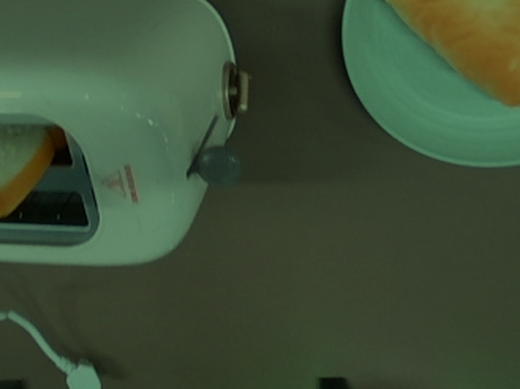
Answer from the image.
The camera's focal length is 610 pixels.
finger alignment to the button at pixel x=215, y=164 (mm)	right by 9, up by 36
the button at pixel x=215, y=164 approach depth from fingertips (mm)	178
